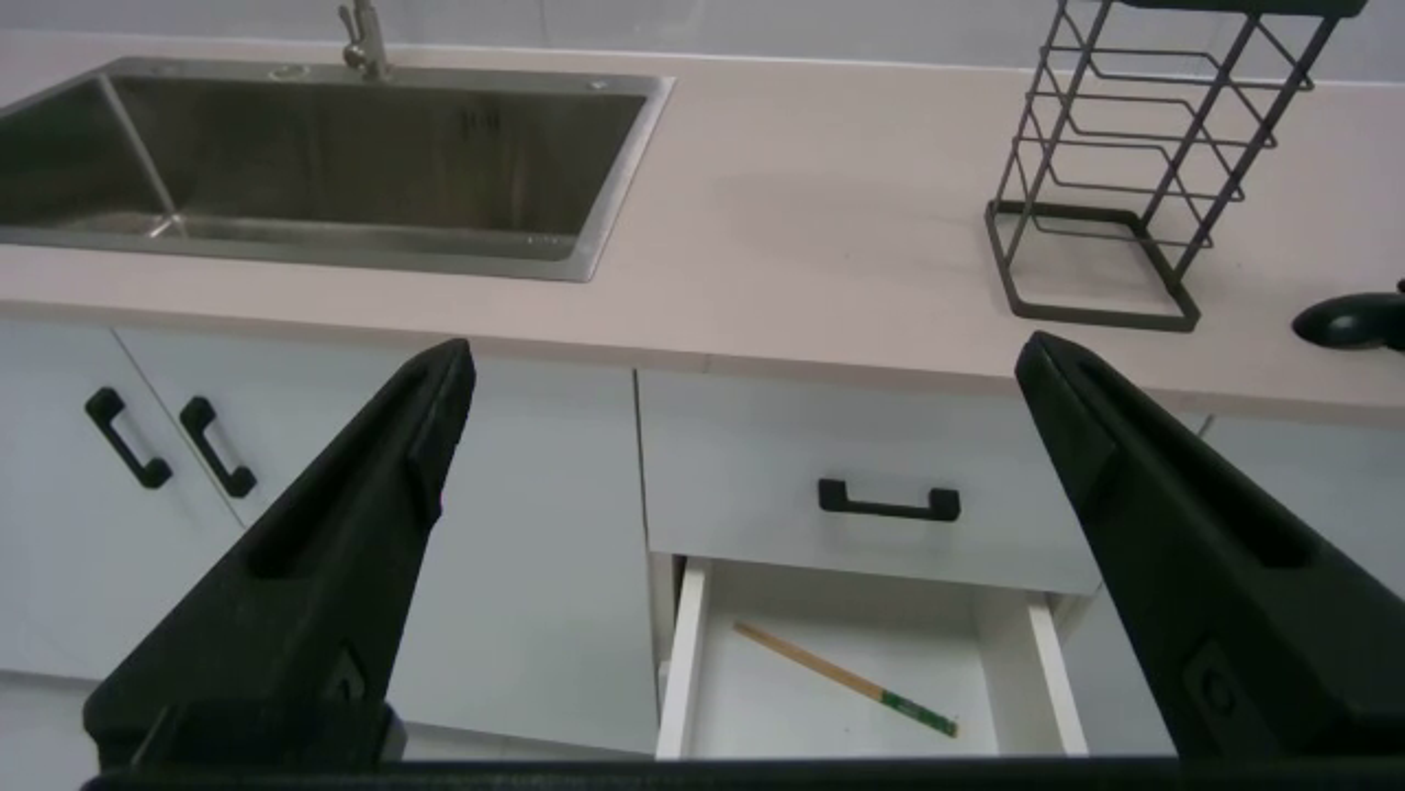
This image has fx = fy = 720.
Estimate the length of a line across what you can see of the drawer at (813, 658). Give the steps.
Physical size ≈ 32.3 cm
Edge pixels: (672, 658), (1061, 658)
Size in pixels = 1061 − 672 = 389 px
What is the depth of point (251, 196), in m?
0.910
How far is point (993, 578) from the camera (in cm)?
59.2
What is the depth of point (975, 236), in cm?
56.0
